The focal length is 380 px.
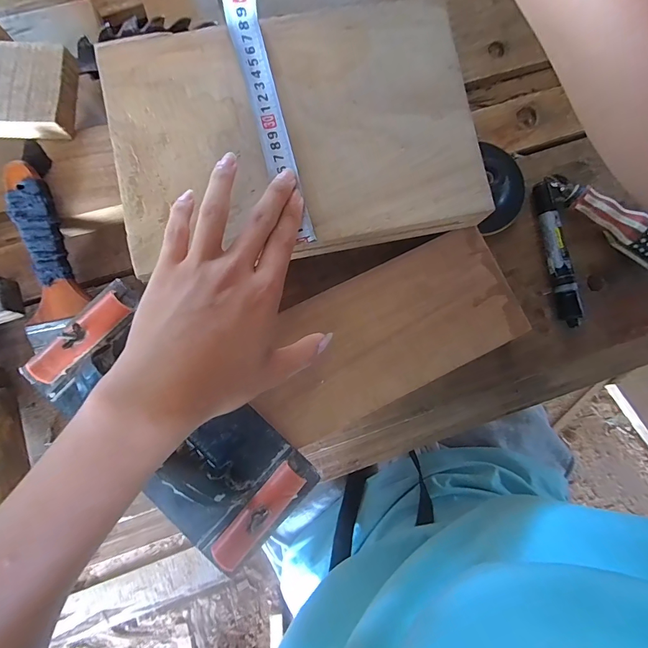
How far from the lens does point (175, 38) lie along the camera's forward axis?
0.29m

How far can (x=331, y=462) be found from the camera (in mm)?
349

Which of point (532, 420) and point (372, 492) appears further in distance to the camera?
point (532, 420)

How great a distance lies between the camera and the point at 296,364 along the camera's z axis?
0.846ft

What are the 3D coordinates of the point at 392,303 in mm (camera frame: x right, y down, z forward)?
(57, -17, 310)

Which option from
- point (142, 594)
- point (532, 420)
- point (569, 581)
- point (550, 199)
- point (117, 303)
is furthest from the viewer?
point (142, 594)

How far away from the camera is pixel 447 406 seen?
0.36m

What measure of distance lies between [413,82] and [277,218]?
0.525 ft

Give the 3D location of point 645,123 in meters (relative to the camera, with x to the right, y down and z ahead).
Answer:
(0.165, -0.103, 0.193)

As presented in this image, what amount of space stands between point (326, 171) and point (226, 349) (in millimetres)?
159

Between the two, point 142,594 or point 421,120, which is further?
point 142,594

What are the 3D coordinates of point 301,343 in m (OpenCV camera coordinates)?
(-0.016, 0.014, 0.268)

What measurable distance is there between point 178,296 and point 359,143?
0.600 feet

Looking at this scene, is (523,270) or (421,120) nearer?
(421,120)

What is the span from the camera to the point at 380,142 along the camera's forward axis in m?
0.29

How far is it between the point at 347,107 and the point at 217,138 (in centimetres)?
10.3

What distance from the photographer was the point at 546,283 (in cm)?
35.5

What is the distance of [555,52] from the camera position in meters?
0.20

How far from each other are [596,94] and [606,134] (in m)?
0.03

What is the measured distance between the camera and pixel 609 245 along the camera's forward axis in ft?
1.17

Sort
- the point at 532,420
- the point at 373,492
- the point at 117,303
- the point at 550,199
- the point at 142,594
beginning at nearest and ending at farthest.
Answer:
the point at 117,303
the point at 550,199
the point at 373,492
the point at 532,420
the point at 142,594

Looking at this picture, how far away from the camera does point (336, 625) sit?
30.3cm

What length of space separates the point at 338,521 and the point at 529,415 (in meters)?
0.29
